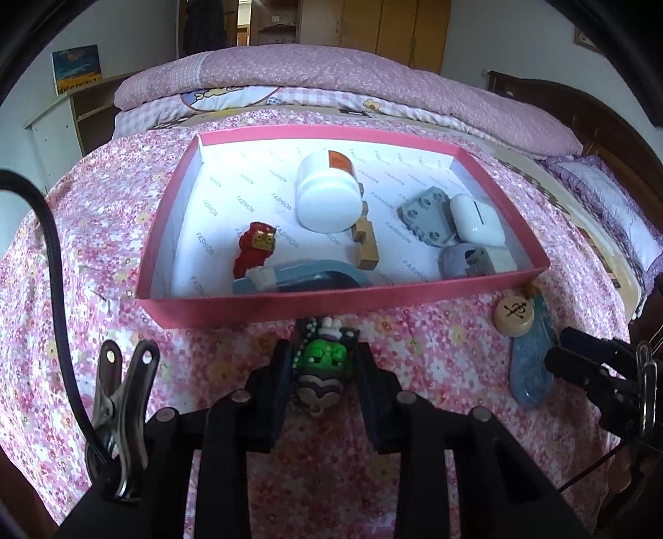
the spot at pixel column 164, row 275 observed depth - 4.9 inches
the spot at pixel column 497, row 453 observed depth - 1.9 inches
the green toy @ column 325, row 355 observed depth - 4.3 inches
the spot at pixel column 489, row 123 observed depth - 24.1 inches
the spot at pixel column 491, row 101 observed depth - 24.6 inches
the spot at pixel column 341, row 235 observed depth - 6.5 inches
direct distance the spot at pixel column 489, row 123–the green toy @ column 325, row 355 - 38.4 inches
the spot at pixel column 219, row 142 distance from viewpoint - 7.5 inches
